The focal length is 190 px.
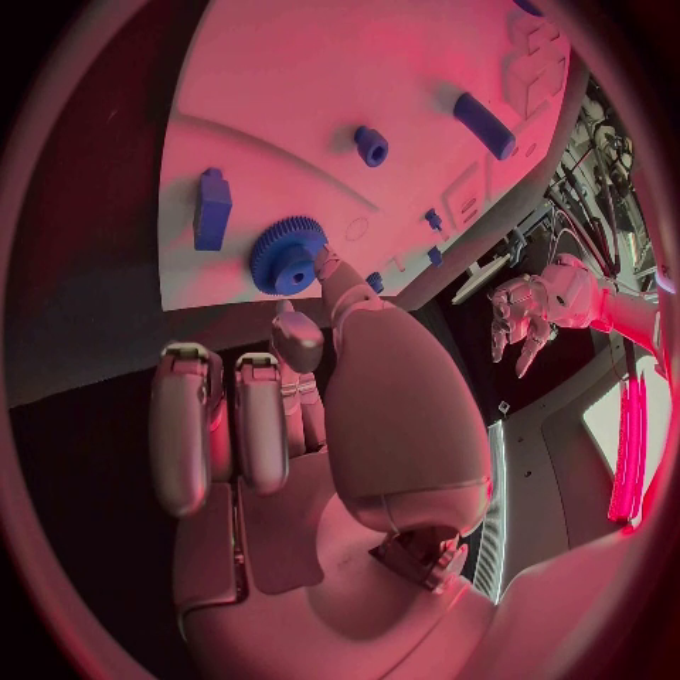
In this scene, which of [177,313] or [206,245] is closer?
[206,245]

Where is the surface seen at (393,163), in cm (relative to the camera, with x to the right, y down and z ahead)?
(3.6, -8.7, 9.5)

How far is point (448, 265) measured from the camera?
1.368 feet

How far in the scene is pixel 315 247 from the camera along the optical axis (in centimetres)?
12.6

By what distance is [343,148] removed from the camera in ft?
0.244

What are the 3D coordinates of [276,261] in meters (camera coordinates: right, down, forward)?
(-0.037, -0.041, 0.116)

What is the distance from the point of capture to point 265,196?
0.292 feet

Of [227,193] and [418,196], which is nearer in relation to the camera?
[227,193]

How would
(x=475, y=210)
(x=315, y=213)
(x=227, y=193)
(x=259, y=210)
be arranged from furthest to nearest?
(x=475, y=210)
(x=315, y=213)
(x=259, y=210)
(x=227, y=193)

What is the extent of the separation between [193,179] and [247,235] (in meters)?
0.045

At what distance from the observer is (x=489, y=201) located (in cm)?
20.8

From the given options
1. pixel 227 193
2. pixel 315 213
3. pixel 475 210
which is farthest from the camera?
pixel 475 210

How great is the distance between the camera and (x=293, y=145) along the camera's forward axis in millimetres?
64

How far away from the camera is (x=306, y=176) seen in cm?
9.1

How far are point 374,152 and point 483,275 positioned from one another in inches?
65.27

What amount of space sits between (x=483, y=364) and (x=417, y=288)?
251.2 cm

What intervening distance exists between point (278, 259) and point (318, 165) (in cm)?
5.4

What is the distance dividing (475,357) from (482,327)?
0.340m

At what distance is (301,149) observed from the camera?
67mm

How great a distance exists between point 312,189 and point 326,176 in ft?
0.034

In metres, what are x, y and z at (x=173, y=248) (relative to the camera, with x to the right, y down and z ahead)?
(-0.090, -0.041, 0.079)

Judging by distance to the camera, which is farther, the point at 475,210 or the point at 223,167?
the point at 475,210

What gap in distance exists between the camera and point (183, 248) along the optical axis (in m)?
0.083
